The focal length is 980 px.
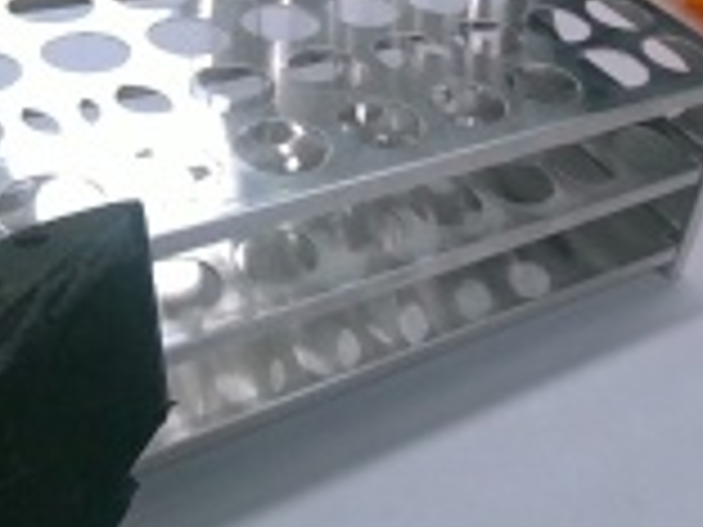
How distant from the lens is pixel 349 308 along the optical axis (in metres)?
0.237

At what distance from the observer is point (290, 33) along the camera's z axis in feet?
0.794

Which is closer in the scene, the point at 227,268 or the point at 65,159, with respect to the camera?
the point at 65,159

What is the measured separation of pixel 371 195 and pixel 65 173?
59mm

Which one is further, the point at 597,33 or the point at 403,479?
the point at 597,33

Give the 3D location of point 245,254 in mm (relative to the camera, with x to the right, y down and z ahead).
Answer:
(-22, -2, 223)

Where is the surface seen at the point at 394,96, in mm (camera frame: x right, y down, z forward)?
(10, -38, 226)

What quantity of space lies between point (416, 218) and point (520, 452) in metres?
0.065

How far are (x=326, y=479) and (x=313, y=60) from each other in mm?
98

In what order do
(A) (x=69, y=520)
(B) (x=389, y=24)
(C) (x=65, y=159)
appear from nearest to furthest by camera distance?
1. (A) (x=69, y=520)
2. (C) (x=65, y=159)
3. (B) (x=389, y=24)

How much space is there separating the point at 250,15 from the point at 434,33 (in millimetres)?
46

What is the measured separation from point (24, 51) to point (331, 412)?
0.109m

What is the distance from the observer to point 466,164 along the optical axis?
0.214 m

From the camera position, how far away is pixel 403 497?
232mm

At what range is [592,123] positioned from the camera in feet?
0.752

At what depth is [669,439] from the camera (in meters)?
0.249

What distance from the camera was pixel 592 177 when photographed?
0.252 meters

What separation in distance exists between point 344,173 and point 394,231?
0.101ft

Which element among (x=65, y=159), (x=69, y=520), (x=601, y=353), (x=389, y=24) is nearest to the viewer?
(x=69, y=520)

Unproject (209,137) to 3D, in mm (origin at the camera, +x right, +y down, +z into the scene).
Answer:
(-28, -26, 208)

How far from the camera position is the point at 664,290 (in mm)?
293

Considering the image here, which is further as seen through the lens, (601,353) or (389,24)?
(601,353)

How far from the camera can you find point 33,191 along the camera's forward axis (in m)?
0.191
